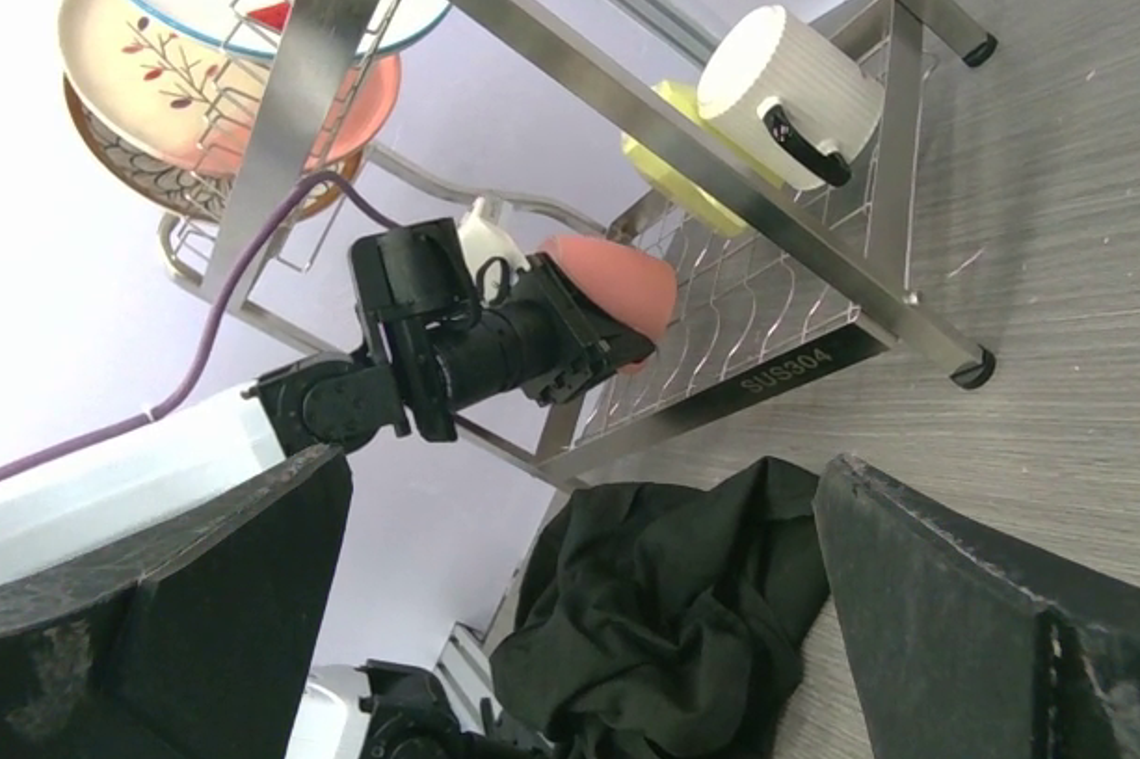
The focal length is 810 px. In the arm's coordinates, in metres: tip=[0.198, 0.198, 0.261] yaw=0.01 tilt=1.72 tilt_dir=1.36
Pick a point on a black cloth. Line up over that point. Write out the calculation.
Black cloth: at (672, 596)
Going straight down, the gripper lands: right of the picture
Offset right in the picture ≈ -0.199 m
Offset up in the picture ≈ 0.204 m
Picture right, in the arm's axes = (cos(yaw), sin(yaw)) = (cos(0.01), sin(0.01)) = (1.000, 0.010)
Picture up, in the arm's axes = (-sin(yaw), cos(yaw)) = (-0.010, 1.000)
Move = offset right * picture right + offset up * picture up = -0.199 * (1.000, 0.010) + 0.204 * (-0.010, 1.000) = (-0.201, 0.202) m
Goal = tip + move = (0.198, 0.198) + (-0.201, 0.202) = (-0.003, 0.400) m
Distance to move = sqrt((-0.201)^2 + 0.202^2) = 0.285 m
Already lined up (within 0.02 m)? 0.285 >= 0.02, so no
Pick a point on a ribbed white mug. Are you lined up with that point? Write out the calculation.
Ribbed white mug: at (787, 95)
Going straight down, the gripper lands: right of the picture
Offset right in the picture ≈ 0.038 m, after correcting for the viewing angle (in raw pixels, the point is left of the landing spot)
Offset up in the picture ≈ 0.400 m
Picture right, in the arm's axes = (cos(yaw), sin(yaw)) = (cos(0.01), sin(0.01)) = (1.000, 0.010)
Picture up, in the arm's axes = (-sin(yaw), cos(yaw)) = (-0.010, 1.000)
Move = offset right * picture right + offset up * picture up = 0.038 * (1.000, 0.010) + 0.400 * (-0.010, 1.000) = (0.034, 0.400) m
Goal = tip + move = (0.198, 0.198) + (0.034, 0.400) = (0.232, 0.598) m
Distance to move = sqrt(0.034^2 + 0.400^2) = 0.401 m
Lined up (within 0.02 m)? 0.401 >= 0.02, so no
